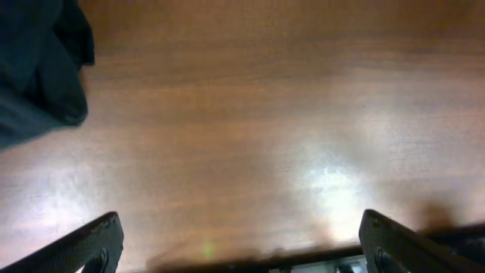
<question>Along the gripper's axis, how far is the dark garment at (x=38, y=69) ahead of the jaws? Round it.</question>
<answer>4 inches</answer>
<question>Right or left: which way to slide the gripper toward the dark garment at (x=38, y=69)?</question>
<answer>Left</answer>
